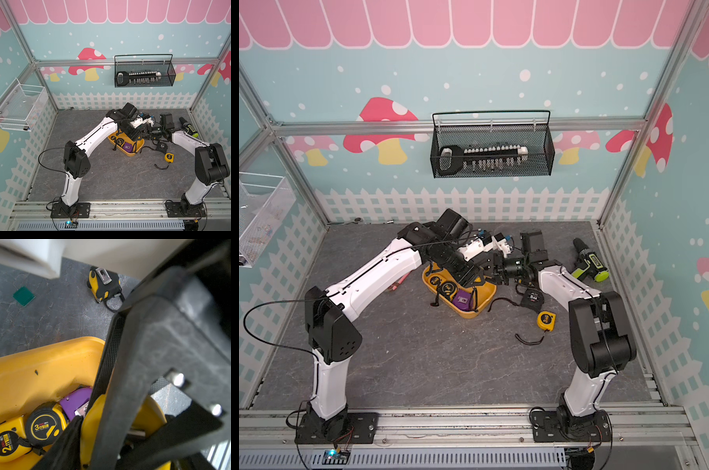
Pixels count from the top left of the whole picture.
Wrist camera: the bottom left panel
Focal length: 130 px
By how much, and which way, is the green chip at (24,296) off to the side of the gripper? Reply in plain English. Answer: For the fingers to line up with the green chip at (24,296), the hand should shift 19.0 centimeters to the left.
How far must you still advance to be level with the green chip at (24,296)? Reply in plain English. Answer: Along the gripper's pointing direction, the green chip at (24,296) lies ahead of the fingertips by 21.0 centimeters.
